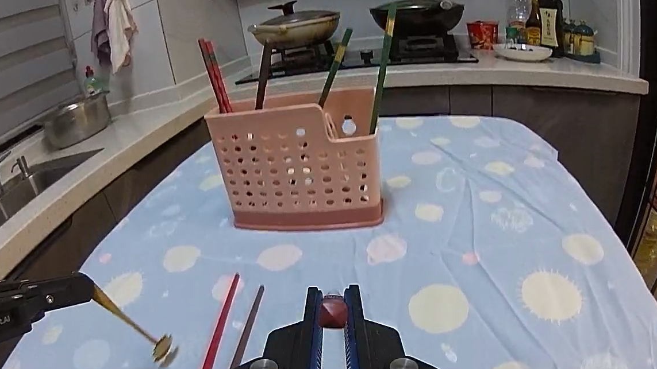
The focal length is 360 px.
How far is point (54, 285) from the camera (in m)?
0.165
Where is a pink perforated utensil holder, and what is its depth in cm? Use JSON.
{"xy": [299, 163], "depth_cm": 37.1}
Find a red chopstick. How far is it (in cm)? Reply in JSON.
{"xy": [225, 308], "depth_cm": 31.5}
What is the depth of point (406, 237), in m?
0.372
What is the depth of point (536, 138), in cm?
57.3
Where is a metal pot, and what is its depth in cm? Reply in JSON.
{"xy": [420, 15], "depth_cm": 94.9}
